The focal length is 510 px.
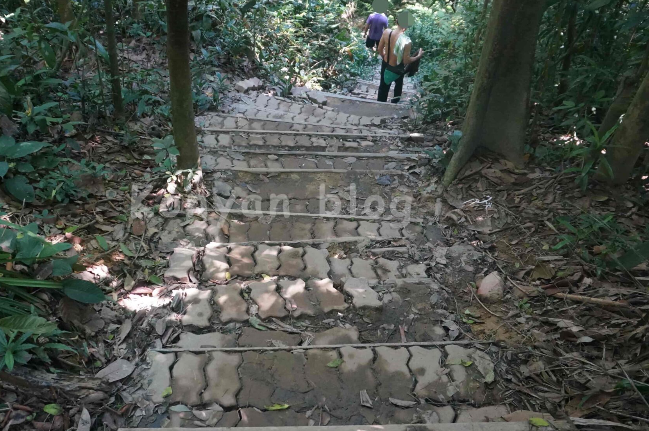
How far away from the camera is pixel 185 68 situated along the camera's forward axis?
3.45 meters

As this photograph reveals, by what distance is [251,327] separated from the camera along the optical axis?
8.54 feet

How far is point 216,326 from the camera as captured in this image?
2583mm

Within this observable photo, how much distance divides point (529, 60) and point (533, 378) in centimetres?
254

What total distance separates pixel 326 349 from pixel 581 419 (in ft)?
3.44

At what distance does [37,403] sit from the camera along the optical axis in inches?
73.9

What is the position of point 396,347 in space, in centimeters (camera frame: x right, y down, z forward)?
(33, 63, 252)

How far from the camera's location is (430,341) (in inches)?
103

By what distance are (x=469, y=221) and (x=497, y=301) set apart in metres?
0.88

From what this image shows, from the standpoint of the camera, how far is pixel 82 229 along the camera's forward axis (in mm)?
2899

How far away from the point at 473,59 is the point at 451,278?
3901mm

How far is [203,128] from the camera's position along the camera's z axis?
16.7 ft

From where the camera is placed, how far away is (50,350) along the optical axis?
82.1 inches

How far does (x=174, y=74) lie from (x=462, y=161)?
7.50 feet

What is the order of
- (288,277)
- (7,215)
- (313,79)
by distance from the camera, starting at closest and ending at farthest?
(7,215)
(288,277)
(313,79)

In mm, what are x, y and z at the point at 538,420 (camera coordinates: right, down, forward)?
(818, 791, 2108)

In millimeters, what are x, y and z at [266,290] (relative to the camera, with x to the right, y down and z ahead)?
(-328, 414, 2832)

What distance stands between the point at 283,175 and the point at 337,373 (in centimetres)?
231

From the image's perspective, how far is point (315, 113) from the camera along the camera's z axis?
7.23 m

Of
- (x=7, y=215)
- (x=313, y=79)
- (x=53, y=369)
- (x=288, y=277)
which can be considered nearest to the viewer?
(x=53, y=369)

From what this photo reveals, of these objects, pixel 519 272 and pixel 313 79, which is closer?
pixel 519 272

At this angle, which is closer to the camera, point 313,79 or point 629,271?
point 629,271

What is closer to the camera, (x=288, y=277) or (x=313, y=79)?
(x=288, y=277)
